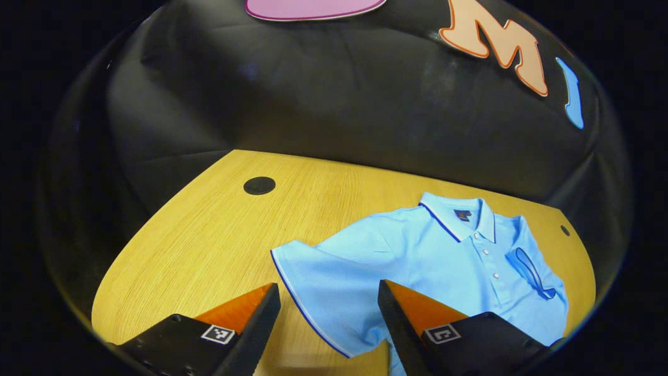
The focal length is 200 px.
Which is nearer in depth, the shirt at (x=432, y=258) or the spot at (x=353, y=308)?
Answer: The spot at (x=353, y=308)
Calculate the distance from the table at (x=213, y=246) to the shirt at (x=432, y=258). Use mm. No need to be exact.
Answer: 266 mm
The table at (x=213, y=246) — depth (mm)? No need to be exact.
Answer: 193 mm
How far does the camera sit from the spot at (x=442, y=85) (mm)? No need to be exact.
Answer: 279 mm
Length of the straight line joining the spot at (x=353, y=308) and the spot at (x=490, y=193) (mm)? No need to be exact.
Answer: 449 mm
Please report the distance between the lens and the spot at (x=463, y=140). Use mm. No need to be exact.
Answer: 338 mm
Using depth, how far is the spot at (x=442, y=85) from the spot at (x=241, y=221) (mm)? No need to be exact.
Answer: 408 mm
